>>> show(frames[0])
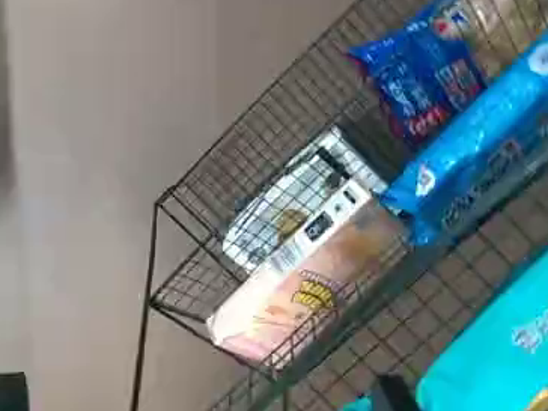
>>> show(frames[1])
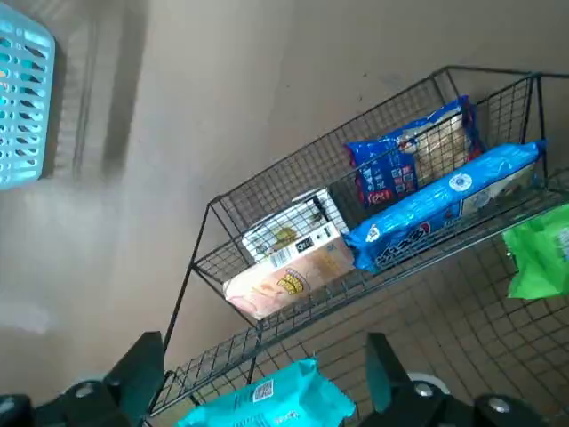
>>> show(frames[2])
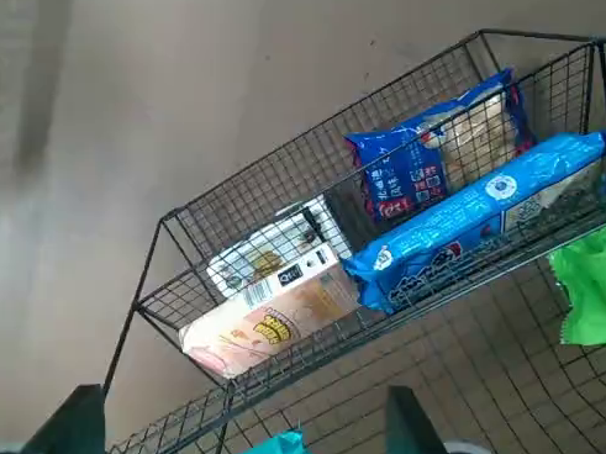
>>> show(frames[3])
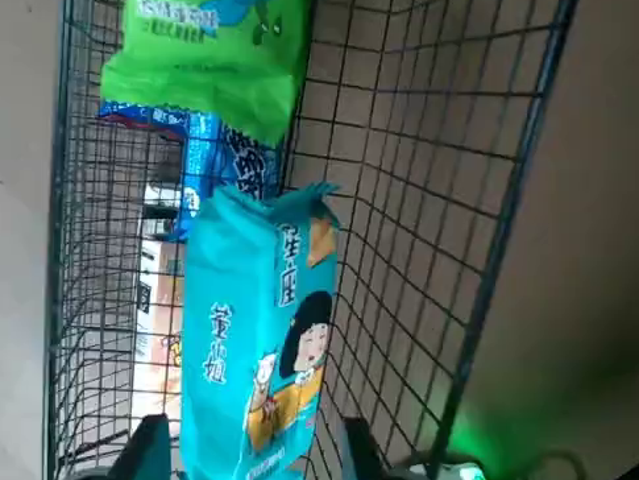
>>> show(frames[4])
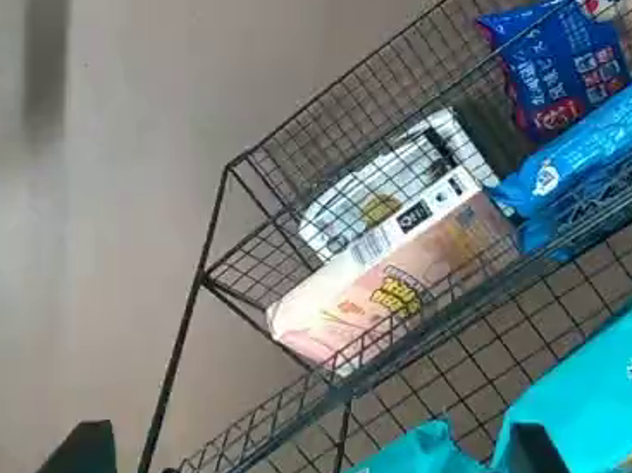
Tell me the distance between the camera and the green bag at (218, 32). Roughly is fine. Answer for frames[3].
13 cm.
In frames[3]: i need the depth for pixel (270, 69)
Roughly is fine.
15 cm.
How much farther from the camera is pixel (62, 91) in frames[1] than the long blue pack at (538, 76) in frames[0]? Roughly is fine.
19 cm.
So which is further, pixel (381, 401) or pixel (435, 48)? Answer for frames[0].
Pixel (435, 48).
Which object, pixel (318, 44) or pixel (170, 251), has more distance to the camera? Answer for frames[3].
Pixel (318, 44).
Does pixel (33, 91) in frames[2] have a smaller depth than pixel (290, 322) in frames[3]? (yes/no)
No.
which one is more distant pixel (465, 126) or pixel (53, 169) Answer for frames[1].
Pixel (53, 169).
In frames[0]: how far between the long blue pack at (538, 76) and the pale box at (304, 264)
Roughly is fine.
20 cm.
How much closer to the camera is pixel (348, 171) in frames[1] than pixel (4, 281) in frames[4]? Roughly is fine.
10 cm.
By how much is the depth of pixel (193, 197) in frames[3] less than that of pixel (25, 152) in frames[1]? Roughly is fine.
22 cm.
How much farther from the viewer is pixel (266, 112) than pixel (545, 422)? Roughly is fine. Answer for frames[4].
38 cm.
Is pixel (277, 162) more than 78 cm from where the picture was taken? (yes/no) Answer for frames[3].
No.
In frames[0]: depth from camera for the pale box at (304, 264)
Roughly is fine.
41 cm.
